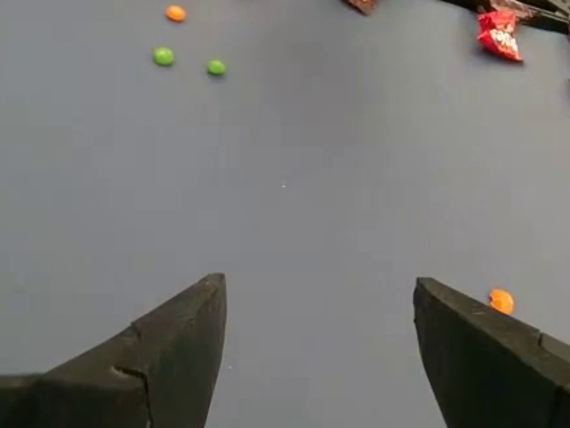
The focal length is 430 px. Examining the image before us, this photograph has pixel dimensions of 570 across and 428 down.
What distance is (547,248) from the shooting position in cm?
30.8

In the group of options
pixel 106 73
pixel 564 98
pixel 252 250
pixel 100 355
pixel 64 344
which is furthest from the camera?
pixel 564 98

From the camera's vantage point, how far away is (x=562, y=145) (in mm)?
408

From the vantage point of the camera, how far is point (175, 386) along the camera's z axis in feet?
0.223

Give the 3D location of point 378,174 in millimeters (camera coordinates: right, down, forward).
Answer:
(66, -28, 297)

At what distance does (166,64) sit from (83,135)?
0.089m

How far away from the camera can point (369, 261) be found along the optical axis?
0.816 feet

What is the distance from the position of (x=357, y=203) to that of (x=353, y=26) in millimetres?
230

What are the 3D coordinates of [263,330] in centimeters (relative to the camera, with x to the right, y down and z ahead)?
(-1.0, 5.6, 20.3)

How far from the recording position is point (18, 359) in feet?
0.538

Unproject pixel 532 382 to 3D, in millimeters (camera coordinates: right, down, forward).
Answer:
(37, 25, 63)

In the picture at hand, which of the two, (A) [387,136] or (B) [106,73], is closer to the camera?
(B) [106,73]

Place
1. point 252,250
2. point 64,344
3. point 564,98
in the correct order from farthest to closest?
point 564,98, point 252,250, point 64,344

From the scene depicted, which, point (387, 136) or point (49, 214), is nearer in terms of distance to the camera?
point (49, 214)

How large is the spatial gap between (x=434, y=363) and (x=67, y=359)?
0.146 metres

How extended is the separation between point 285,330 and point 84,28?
0.248 m

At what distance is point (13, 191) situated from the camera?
205 mm

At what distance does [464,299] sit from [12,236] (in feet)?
0.632

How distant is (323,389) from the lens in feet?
0.640

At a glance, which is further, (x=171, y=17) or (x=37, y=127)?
(x=171, y=17)

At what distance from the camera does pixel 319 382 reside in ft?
0.644

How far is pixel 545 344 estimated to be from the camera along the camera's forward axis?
0.069 meters

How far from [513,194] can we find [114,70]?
309mm
